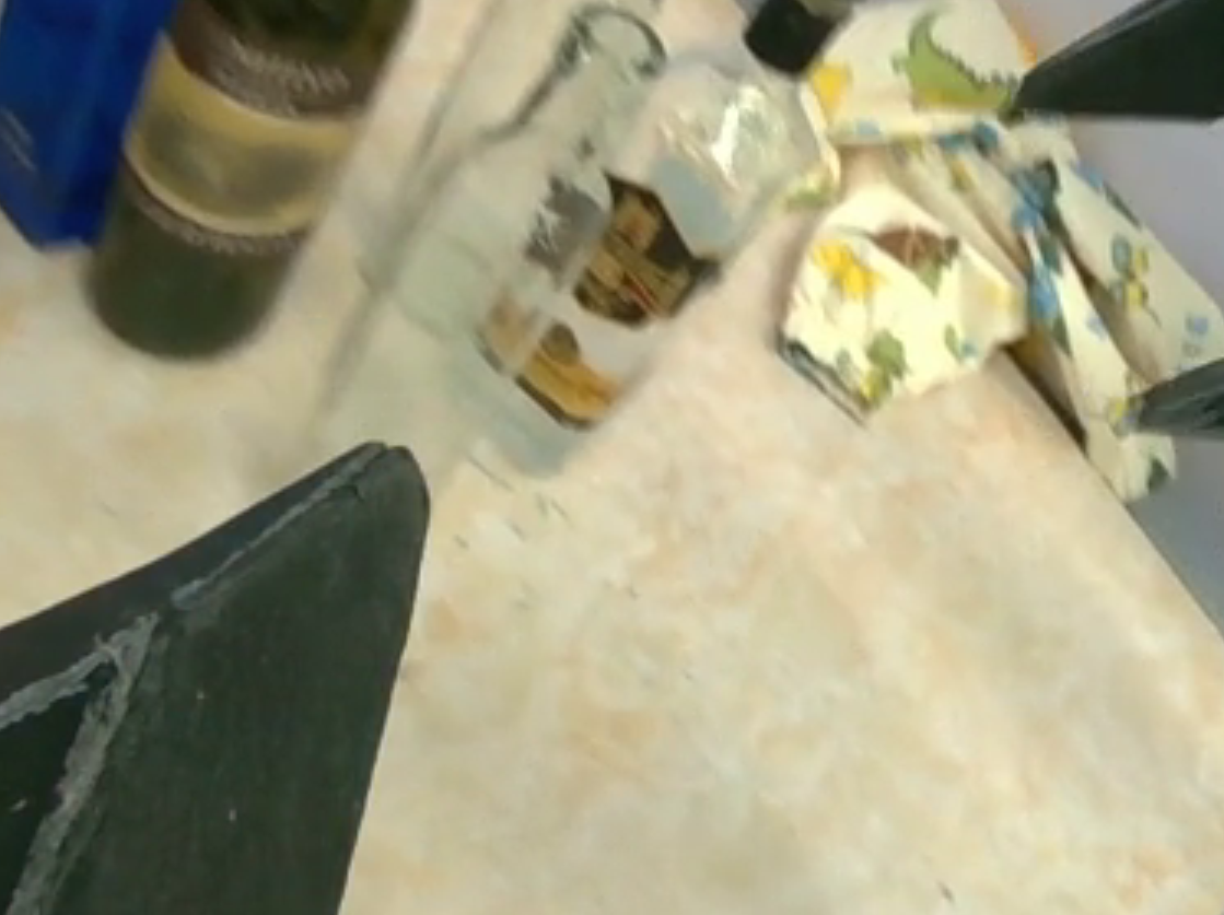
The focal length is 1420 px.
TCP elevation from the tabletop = 15.0 inches
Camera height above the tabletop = 18.9 inches
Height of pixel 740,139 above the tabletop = 7.9 inches
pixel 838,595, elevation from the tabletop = 0.0 inches
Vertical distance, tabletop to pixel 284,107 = 5.9 inches
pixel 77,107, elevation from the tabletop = 3.1 inches
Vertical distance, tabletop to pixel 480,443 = 0.0 inches
